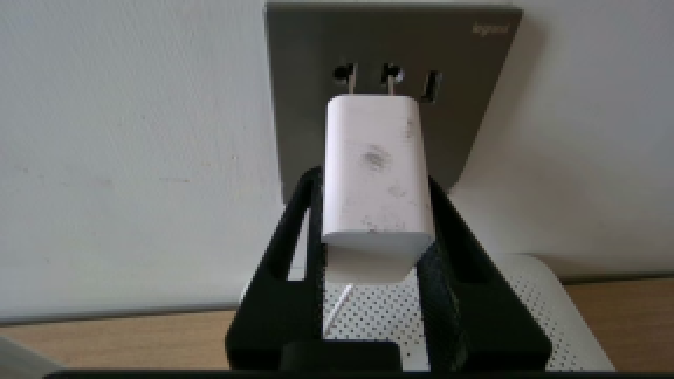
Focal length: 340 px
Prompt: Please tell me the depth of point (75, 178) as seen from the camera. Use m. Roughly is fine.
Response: 0.16 m

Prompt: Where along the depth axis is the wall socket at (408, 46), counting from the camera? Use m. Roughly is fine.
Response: 0.12 m

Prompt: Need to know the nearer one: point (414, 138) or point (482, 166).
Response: point (414, 138)

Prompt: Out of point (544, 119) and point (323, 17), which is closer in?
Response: point (323, 17)

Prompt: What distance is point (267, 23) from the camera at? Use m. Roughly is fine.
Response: 0.11 m

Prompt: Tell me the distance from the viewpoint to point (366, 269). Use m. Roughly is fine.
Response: 0.10 m

